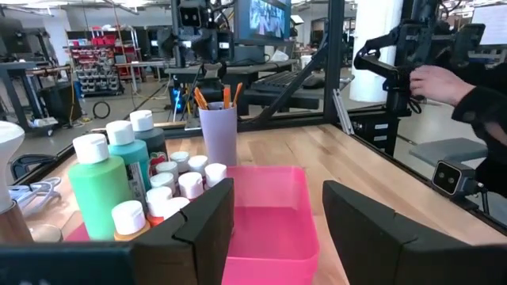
**Along the tool's up/down axis, how far is the green bottle at (99, 190) from the gripper's pointing line?**
Down 0.061 m.

**Along the tool's up/down axis, how far is the tray at (274, 226) from the gripper's pointing line?**
Down 0.150 m.

**The tray at (274, 226) — how far ahead of the fingertips along the approach axis?**
0.171 m.

**Which way is the green bottle at (99, 190), left or right of the gripper jaws?**
Left.

**What's the approach distance from the fingertips to the green bottle at (99, 190)?**
0.103 m.

